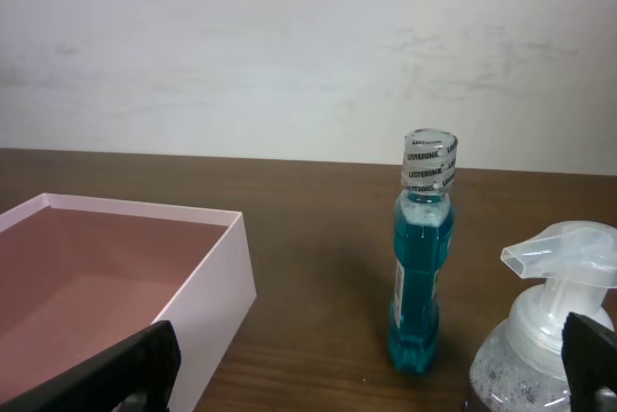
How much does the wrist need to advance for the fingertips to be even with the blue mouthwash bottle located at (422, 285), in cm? 12.2 cm
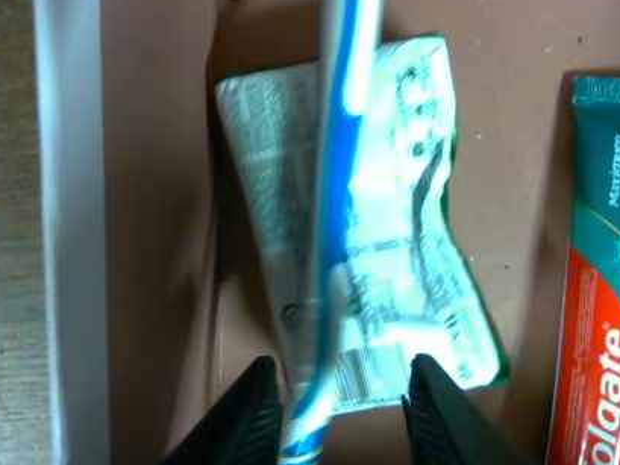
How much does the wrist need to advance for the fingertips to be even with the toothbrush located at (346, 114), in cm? 3.1 cm
